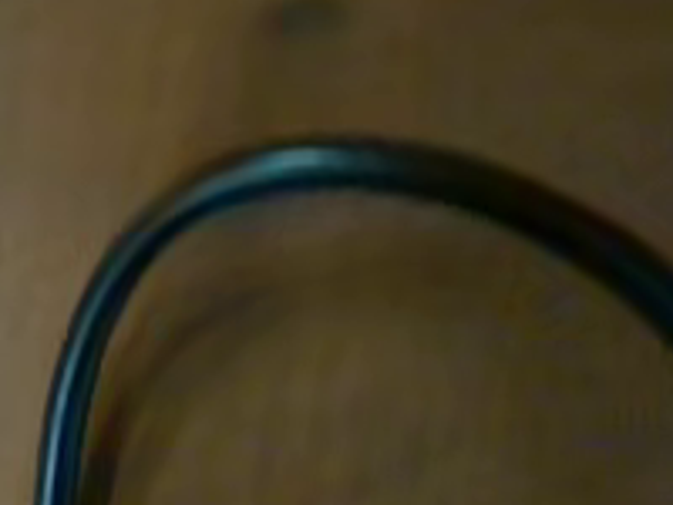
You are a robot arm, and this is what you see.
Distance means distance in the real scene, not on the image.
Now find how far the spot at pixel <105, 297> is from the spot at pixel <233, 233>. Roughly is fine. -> 12 mm
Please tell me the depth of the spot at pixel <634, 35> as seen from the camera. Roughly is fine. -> 103 mm
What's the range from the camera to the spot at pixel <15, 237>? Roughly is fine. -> 92 mm
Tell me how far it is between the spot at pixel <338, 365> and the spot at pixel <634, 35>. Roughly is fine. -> 38 mm
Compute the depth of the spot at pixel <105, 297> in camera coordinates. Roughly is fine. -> 92 mm
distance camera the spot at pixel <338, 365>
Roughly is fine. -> 99 mm
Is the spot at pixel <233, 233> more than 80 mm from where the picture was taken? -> yep
